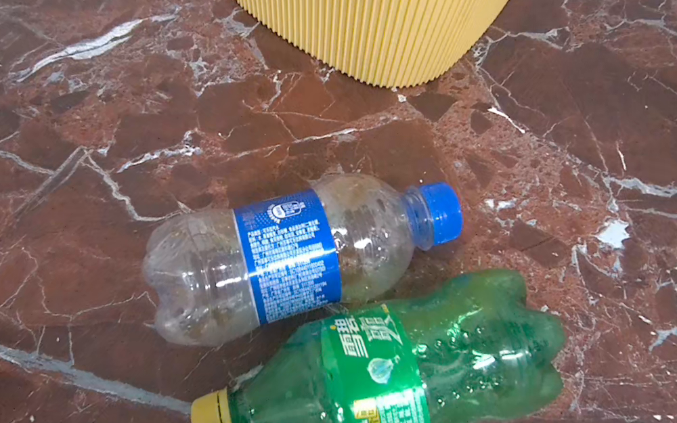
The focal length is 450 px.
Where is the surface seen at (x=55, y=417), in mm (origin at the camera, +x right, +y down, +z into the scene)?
(-146, 99, 215)

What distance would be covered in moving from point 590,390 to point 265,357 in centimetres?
16.7

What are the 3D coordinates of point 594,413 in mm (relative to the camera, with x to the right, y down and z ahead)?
(126, 95, 247)

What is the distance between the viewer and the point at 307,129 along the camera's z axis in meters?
0.306

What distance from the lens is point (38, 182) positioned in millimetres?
270

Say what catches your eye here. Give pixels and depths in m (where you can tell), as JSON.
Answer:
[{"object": "clear blue-labelled bottle", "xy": [292, 256]}, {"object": "green bottle", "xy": [391, 375], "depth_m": 0.183}]

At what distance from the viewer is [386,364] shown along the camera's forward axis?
18.4 centimetres

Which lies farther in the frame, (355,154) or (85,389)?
(355,154)

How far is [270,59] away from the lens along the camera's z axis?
12.96 inches

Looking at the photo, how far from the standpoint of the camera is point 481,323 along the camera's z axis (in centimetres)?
19.9

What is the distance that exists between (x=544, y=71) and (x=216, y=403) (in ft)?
0.987

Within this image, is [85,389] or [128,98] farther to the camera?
[128,98]

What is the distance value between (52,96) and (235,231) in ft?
0.659

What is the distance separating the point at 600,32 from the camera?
0.364m

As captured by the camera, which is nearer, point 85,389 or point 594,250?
point 85,389

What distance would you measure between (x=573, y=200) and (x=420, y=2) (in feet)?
0.477

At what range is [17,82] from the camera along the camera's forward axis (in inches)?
11.88

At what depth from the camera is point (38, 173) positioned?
0.273m
